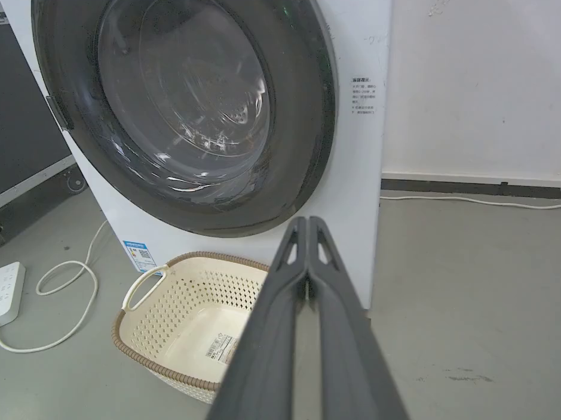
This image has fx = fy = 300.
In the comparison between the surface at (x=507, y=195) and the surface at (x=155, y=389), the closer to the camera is the surface at (x=155, y=389).
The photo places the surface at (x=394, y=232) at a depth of 86cm.
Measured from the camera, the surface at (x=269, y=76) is 38cm away.
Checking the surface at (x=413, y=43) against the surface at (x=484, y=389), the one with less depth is the surface at (x=484, y=389).
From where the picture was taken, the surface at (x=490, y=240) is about 77cm away.
